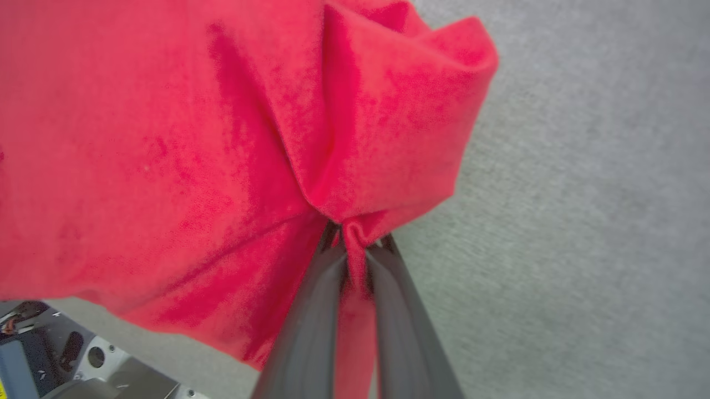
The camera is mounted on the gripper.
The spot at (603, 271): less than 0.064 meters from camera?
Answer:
no
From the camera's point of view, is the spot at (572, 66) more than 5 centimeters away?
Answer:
yes
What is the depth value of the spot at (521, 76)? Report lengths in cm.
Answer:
Depth: 10.7 centimeters.
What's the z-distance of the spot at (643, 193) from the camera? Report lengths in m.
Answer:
Approximately 0.109 meters.
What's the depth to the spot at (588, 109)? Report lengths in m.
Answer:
Close to 0.108 meters.
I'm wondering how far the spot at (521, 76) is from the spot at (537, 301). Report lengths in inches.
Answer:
Just about 3.7 inches.
